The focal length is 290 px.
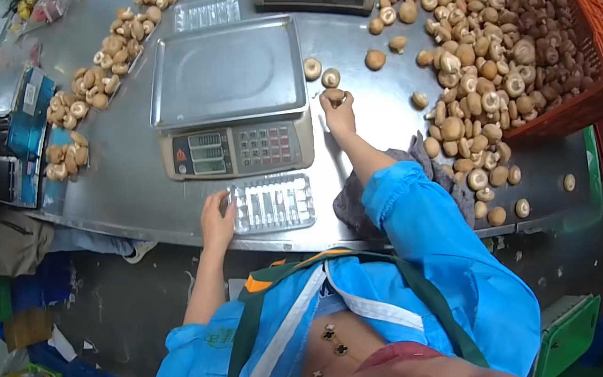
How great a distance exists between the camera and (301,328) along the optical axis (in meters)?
0.235

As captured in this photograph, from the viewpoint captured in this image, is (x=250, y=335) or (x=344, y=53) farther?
(x=344, y=53)

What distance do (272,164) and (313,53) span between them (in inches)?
12.61

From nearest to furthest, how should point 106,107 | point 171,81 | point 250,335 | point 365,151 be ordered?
point 250,335
point 365,151
point 171,81
point 106,107

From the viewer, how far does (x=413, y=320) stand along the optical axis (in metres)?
0.212

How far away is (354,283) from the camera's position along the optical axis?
0.289 m

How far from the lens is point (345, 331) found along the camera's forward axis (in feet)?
0.842

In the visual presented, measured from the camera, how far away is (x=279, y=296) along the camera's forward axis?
0.306 meters

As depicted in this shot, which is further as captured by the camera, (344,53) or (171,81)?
(344,53)

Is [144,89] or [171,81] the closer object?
[171,81]

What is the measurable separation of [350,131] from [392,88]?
24.3 cm

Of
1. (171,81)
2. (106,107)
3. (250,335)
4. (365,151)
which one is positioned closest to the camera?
(250,335)

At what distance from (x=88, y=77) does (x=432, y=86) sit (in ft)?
3.163

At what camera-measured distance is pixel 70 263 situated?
4.739ft

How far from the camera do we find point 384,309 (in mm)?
226

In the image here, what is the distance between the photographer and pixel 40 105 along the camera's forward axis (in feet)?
2.027

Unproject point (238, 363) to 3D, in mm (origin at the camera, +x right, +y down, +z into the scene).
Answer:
(-51, 159, 222)

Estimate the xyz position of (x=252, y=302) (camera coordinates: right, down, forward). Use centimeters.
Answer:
(-5.4, 13.5, 31.7)

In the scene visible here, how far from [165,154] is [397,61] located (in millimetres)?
630

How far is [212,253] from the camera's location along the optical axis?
0.502 metres

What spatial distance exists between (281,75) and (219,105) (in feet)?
0.470

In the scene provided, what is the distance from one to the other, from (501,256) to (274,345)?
6.603ft

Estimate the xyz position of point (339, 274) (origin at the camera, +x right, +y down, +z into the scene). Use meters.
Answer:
(0.043, 0.097, 0.314)
